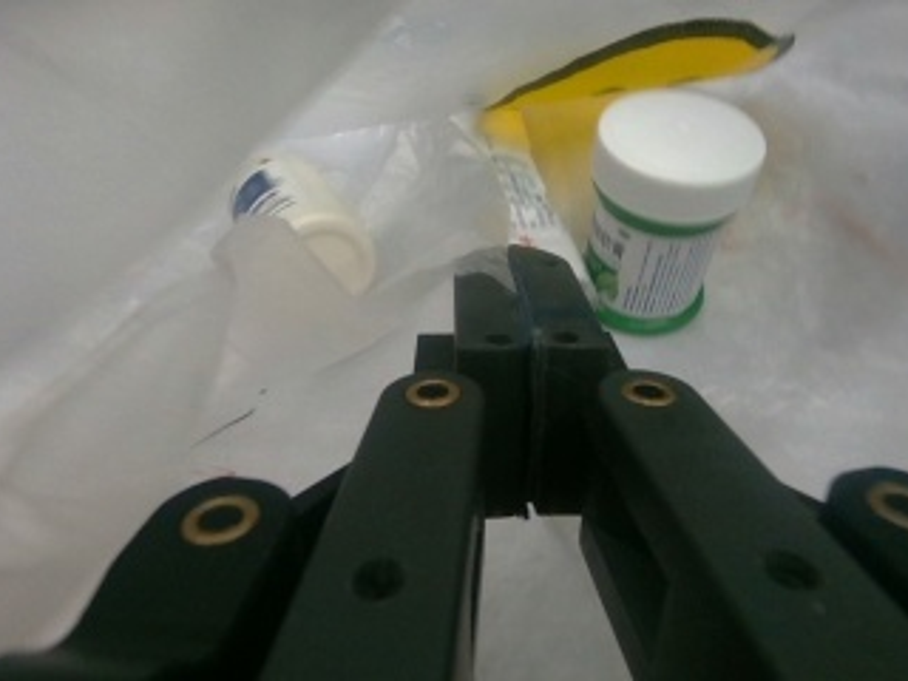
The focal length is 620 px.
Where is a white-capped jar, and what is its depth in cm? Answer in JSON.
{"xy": [679, 146], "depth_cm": 15.3}
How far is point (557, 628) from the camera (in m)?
0.130
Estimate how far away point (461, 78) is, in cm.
26.2
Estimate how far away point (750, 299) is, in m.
0.187
